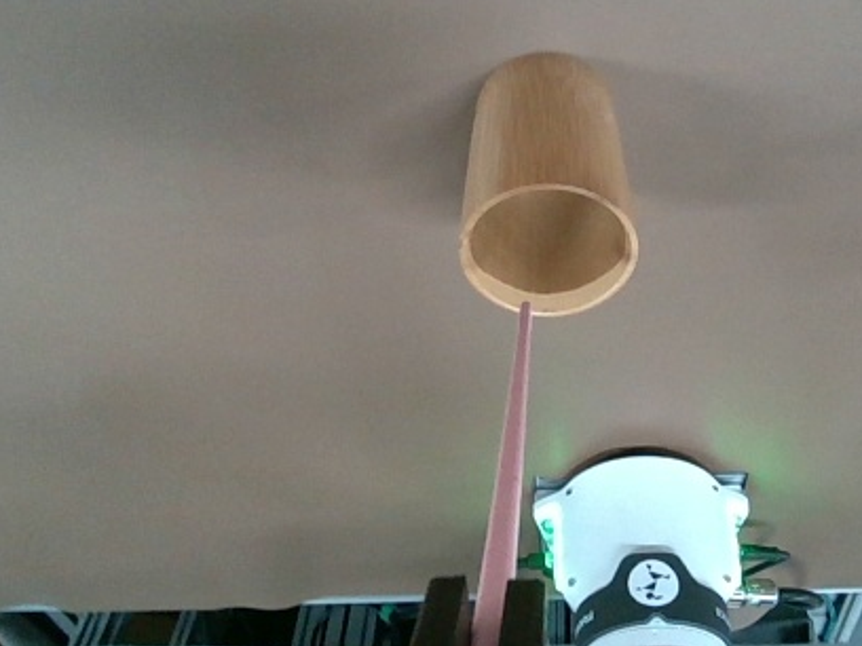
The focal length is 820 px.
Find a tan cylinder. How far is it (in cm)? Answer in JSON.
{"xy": [548, 233], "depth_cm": 43.6}
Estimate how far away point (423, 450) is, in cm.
68.9
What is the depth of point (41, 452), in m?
0.692
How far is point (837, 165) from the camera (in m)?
0.493
